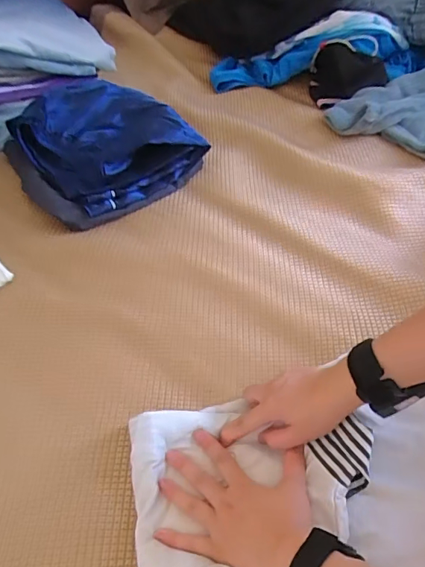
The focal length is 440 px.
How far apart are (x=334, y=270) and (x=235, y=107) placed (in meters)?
0.426

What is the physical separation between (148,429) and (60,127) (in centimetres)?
52.0

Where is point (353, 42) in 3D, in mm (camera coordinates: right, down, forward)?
(257, -433, 846)

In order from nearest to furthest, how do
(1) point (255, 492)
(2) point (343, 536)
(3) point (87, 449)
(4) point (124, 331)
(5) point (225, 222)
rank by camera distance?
(2) point (343, 536)
(1) point (255, 492)
(3) point (87, 449)
(4) point (124, 331)
(5) point (225, 222)

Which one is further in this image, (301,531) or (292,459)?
(292,459)

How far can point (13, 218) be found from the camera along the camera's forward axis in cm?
66.7

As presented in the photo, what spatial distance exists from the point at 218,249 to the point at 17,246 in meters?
0.274

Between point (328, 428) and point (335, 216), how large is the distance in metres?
0.350

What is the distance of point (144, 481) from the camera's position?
406mm

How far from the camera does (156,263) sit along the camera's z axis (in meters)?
0.615

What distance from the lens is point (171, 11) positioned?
44.23 inches

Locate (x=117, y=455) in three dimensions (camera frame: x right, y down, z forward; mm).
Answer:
(-97, 176, 442)

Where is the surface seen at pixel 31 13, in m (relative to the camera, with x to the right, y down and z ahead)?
(-0.297, -0.443, 0.811)

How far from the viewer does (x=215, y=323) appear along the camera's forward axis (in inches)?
21.54

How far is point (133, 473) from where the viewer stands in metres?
0.416

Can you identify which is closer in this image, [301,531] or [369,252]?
[301,531]

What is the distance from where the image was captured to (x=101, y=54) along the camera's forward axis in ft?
2.834

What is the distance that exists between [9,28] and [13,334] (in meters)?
0.496

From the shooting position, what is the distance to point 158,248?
2.068ft

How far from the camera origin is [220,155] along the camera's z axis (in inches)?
30.53

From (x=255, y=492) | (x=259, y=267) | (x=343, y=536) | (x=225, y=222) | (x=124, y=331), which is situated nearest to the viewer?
(x=343, y=536)

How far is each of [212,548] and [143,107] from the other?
25.29 inches

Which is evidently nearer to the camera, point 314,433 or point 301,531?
point 301,531
